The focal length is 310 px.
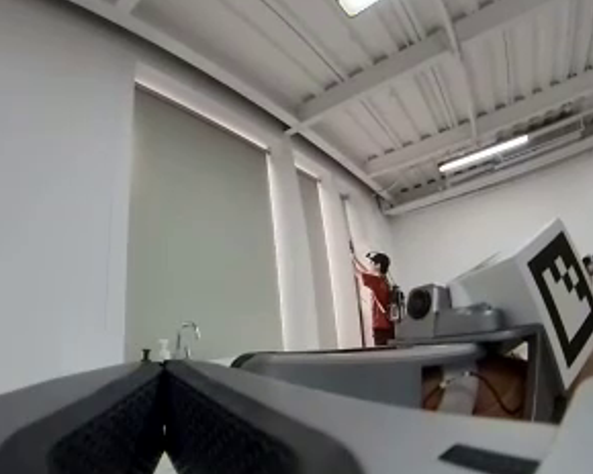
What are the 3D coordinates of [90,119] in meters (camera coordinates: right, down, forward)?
(-0.978, -0.596, 1.225)

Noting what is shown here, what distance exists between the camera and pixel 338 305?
3542 millimetres

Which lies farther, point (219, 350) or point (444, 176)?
point (444, 176)

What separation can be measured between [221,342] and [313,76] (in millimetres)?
2292

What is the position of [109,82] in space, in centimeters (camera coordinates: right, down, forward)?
(-97.9, -88.0, 137.0)

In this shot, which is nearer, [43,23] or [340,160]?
[43,23]

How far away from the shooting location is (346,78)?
9.064 feet

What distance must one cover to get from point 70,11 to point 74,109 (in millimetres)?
760

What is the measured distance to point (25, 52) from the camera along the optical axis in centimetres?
93.5

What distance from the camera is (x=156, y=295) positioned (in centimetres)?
149.3

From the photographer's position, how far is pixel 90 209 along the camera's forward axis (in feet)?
3.776

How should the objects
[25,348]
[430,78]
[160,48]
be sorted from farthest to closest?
1. [430,78]
2. [160,48]
3. [25,348]

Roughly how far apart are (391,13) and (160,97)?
1.842 m

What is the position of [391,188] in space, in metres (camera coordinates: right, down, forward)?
(1.561, -0.748, 5.324)

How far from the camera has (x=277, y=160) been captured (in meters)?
2.938

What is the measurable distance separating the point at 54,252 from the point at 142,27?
1.498 meters

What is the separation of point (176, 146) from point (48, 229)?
1125 millimetres

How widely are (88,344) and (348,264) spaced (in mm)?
3258

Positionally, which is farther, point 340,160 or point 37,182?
point 340,160

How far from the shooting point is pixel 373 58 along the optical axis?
2572 mm

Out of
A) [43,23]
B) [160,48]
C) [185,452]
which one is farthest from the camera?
[160,48]

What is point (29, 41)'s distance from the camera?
3.143ft

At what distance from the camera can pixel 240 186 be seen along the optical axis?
7.896 ft
